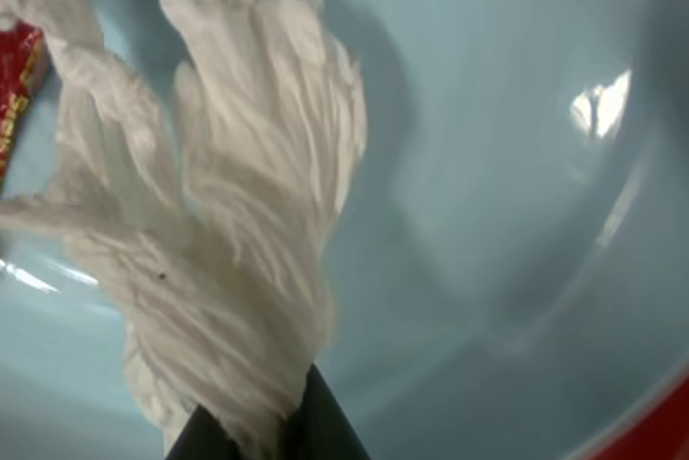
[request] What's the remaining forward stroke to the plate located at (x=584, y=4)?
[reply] Looks like 15 millimeters.
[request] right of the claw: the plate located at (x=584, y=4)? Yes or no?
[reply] yes
